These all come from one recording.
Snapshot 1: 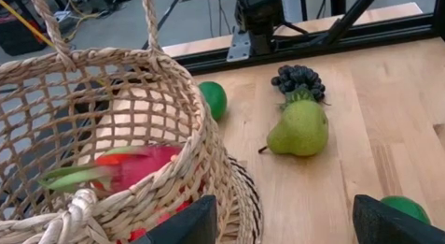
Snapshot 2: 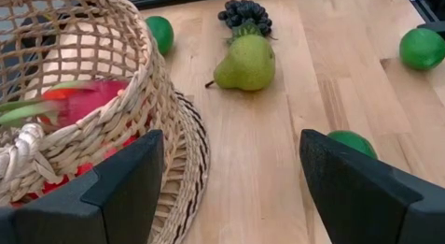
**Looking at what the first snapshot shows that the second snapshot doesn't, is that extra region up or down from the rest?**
up

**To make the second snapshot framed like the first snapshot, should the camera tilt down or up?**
up

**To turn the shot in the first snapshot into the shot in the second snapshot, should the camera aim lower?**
yes

